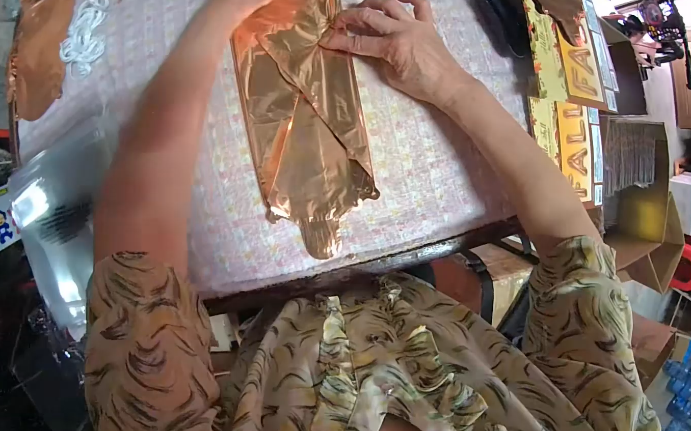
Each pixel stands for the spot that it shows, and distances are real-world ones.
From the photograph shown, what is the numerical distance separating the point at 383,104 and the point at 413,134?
4.8 cm

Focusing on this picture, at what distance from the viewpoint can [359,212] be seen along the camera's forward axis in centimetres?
35.1

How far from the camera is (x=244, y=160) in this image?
325 millimetres

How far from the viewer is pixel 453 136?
1.151 feet

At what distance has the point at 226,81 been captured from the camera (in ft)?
1.017

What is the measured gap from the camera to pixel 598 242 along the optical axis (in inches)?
9.77

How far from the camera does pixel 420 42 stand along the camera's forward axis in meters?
0.276

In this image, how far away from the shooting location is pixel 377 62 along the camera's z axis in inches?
12.96

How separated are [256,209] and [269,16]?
23.4 centimetres

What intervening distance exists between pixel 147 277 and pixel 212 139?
0.189 meters

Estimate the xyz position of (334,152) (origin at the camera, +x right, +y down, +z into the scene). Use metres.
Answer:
(-0.012, -0.068, 0.338)

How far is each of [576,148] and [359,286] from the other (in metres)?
0.377

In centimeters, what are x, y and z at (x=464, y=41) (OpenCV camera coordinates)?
(14.8, -22.2, 33.3)

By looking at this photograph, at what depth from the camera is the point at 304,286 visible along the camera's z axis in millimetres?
343

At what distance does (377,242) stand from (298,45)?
24.2 cm

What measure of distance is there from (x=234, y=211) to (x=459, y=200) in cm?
26.1

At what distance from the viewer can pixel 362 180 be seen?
1.117ft

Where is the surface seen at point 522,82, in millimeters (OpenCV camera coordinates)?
(234, -180, 344)
